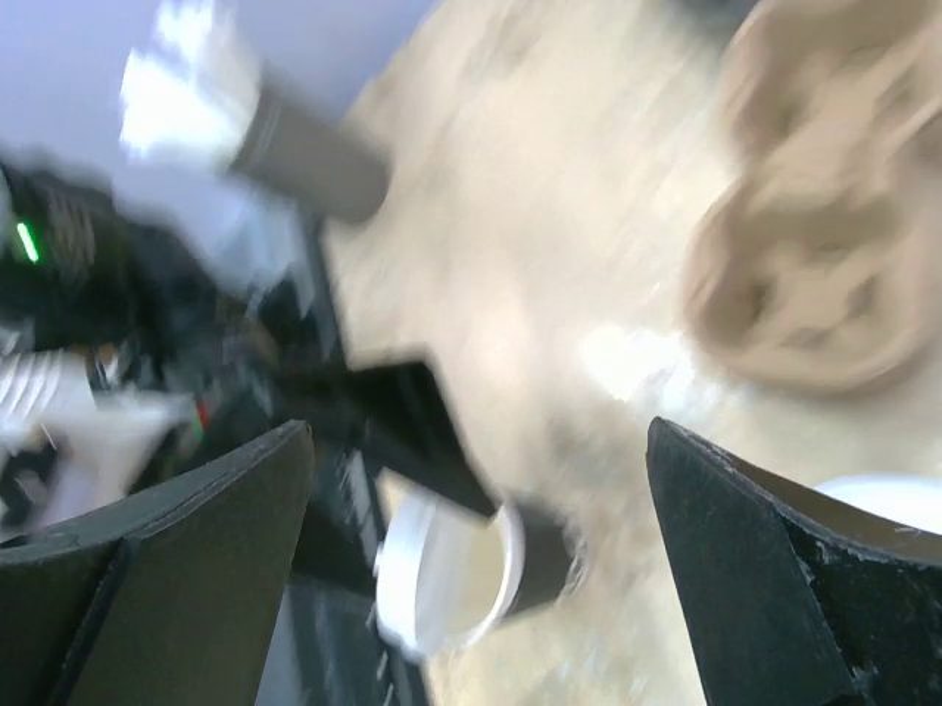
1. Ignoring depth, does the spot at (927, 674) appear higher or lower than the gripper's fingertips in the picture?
Lower
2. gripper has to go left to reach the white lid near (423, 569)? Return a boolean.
True
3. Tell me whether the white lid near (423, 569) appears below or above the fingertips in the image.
Below
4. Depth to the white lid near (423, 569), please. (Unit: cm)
26.3 cm
